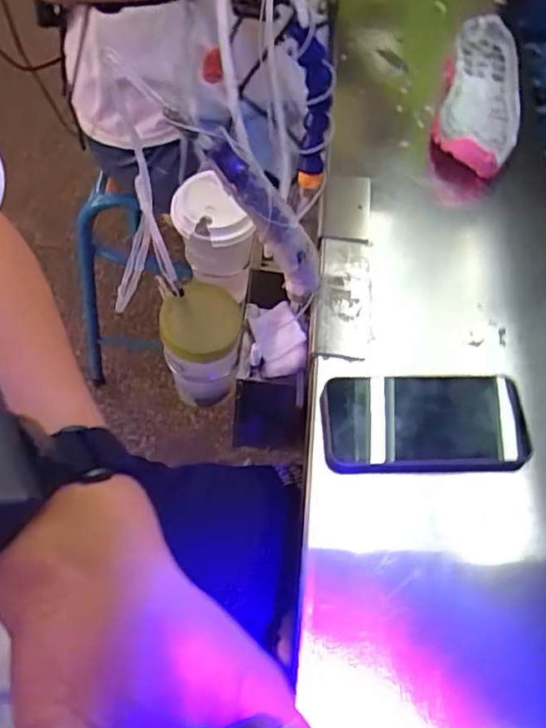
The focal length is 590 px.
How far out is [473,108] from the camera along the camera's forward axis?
71.1 cm

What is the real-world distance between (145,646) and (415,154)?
23.79 inches

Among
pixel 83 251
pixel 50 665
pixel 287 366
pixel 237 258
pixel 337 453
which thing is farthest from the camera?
pixel 83 251

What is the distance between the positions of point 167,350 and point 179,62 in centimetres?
43.5

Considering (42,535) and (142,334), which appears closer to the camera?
(42,535)

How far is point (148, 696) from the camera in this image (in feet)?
0.665

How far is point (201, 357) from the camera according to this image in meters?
0.541

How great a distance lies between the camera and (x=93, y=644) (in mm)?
207

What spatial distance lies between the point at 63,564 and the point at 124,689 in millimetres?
49

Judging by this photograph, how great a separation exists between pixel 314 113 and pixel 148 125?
299mm

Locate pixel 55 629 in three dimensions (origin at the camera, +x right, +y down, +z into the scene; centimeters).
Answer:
(-7.7, 9.4, 20.9)

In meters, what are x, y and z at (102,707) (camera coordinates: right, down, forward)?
(-0.060, 0.120, 0.203)

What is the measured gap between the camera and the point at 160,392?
1.347 m

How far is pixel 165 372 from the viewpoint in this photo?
1353 millimetres

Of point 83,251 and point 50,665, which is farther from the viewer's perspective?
point 83,251

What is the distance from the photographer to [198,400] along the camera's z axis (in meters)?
0.633

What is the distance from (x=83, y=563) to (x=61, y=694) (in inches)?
1.72

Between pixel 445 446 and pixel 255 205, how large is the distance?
0.237m

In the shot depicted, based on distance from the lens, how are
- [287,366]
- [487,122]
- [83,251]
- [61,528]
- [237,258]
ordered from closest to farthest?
[61,528]
[287,366]
[237,258]
[487,122]
[83,251]

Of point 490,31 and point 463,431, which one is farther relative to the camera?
point 490,31

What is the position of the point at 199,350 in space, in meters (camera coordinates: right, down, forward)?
(-0.066, -0.012, 0.539)

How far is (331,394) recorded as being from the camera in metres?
0.479

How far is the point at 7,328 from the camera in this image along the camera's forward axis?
0.290 meters
